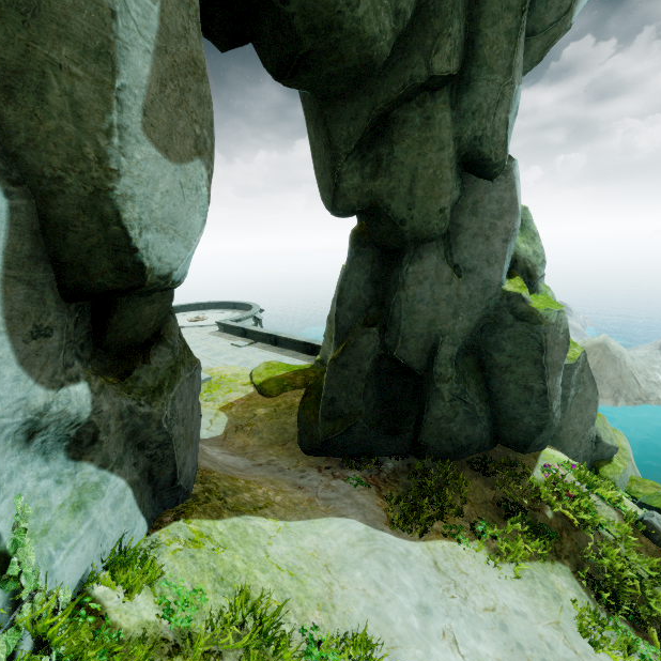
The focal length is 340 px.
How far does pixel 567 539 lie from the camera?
25.8ft

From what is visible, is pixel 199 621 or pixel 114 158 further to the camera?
pixel 199 621

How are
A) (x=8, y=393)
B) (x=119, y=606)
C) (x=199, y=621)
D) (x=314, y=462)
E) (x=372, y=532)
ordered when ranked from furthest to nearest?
(x=314, y=462) > (x=372, y=532) > (x=199, y=621) > (x=119, y=606) > (x=8, y=393)

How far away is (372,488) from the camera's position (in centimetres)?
858

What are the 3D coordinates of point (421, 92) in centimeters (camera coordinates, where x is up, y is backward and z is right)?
(480, -694, 185)

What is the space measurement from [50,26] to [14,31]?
23 centimetres

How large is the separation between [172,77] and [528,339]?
8.87m

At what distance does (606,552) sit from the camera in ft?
24.5

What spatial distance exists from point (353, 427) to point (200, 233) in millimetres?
7106

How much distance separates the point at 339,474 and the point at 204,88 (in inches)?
341

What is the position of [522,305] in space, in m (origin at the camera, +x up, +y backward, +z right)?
(0.63, -8.65, 4.86)

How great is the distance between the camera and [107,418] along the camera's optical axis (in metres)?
3.81

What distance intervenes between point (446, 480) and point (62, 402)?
8569 millimetres

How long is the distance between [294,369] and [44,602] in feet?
47.0

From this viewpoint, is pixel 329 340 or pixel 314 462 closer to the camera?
pixel 314 462

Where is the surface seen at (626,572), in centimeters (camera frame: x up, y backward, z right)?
(-521, -732, 636)

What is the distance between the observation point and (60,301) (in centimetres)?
307

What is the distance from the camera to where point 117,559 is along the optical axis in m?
3.77

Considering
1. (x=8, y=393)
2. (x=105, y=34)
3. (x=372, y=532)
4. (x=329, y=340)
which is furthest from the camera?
(x=329, y=340)

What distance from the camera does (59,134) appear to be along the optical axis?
100 inches

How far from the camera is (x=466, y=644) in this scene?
533cm

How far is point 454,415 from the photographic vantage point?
9.24 m
